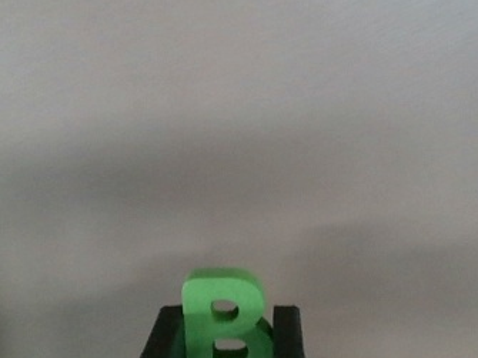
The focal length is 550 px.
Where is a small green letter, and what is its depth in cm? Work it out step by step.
Pixel: (229, 331)
Endpoints: (186, 328), (265, 322)
Size in the image = √((265 − 186)² + (328 − 322)²) = 79 px
Physical size ≈ 2.2 cm
Depth = focal length × physical size ÷ size in the image = 550 × 2.2 ÷ 79 = 15.3 cm
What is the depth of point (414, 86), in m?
0.196
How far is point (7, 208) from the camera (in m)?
0.210
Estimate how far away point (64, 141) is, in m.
0.206
